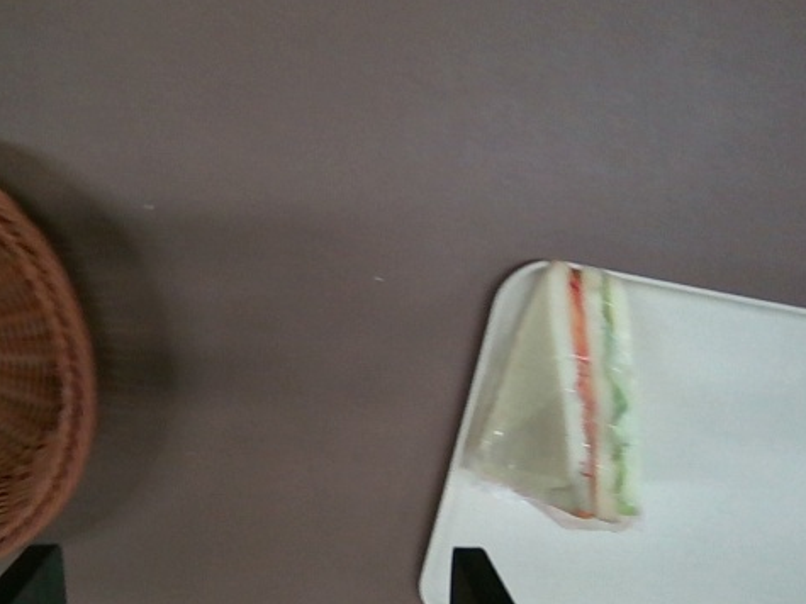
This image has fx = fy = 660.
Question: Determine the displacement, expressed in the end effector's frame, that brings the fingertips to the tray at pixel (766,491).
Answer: 0.311 metres right / 0.087 metres down / 0.252 metres forward

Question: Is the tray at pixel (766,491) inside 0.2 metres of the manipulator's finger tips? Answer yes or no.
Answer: No

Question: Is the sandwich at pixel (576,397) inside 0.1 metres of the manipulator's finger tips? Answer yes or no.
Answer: No

